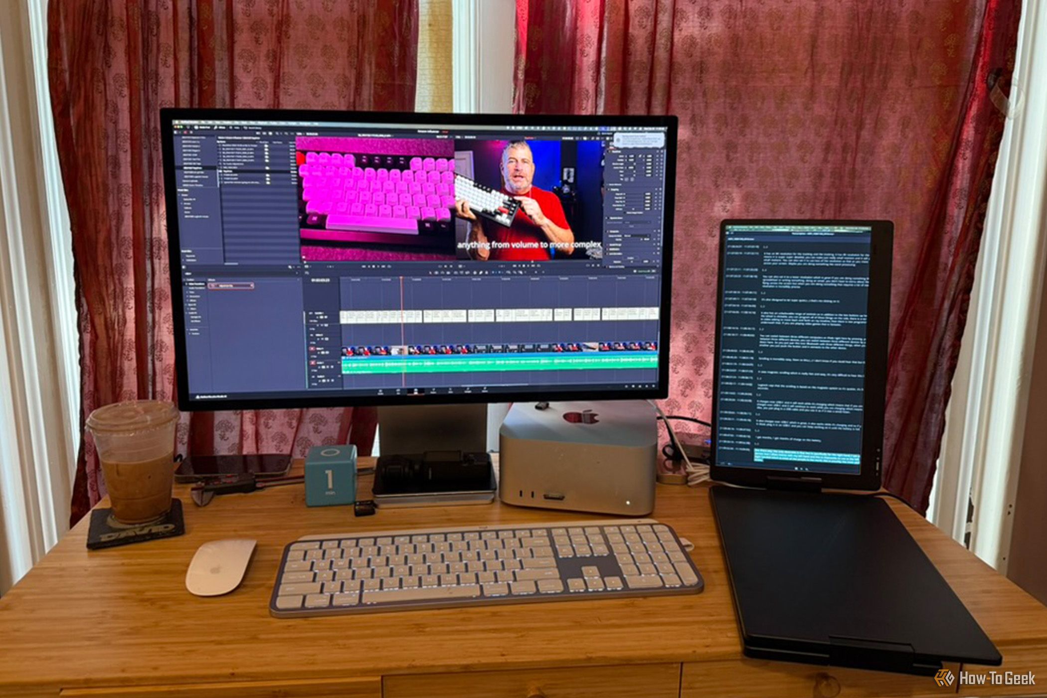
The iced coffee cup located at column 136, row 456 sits 114.8 centimetres from the camera.
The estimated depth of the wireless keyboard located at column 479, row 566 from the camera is 104.3 centimetres.
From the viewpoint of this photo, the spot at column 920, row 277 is 160.1 centimetres away.
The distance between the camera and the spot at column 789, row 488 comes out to 123.9 centimetres.
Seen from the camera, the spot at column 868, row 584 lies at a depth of 101.7 centimetres.
